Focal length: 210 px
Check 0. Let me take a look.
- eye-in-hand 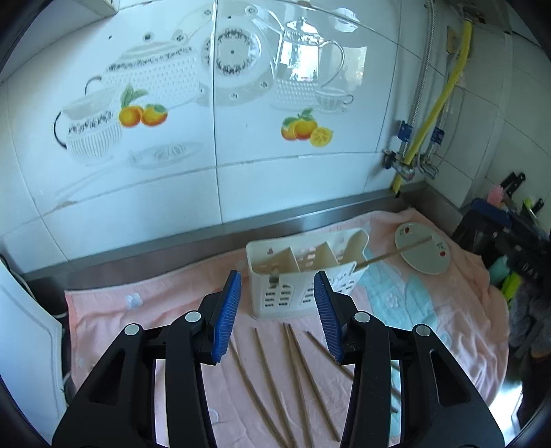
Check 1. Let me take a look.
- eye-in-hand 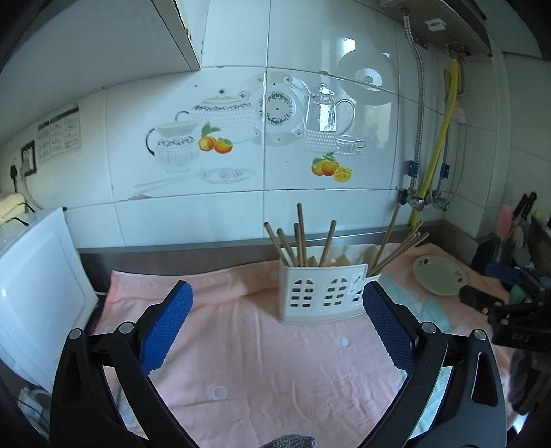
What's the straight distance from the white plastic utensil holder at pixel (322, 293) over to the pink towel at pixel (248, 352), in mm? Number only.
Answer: 168
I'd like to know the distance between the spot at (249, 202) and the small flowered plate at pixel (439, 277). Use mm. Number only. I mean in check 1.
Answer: 569
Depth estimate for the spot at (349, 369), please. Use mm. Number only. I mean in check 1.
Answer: 283
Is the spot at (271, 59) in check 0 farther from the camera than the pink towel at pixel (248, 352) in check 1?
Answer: no
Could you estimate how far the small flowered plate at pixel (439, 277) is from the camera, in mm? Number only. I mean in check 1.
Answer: 470
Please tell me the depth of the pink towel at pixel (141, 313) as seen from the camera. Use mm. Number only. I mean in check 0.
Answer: 308
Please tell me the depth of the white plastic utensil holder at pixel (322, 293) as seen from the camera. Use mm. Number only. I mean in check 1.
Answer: 354
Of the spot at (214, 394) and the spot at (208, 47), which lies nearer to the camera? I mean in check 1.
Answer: spot at (214, 394)
